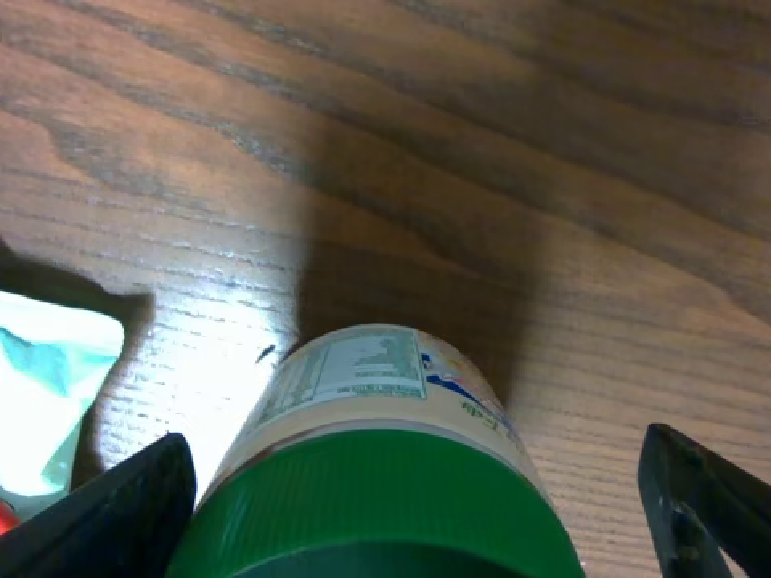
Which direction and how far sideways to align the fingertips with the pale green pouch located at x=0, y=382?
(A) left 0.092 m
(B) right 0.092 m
(A) left 0.092 m
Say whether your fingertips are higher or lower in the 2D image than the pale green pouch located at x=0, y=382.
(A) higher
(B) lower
(B) lower
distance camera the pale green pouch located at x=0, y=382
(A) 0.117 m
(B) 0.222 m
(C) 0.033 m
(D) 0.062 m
(A) 0.117 m
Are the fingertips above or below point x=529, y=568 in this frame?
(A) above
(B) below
(A) above
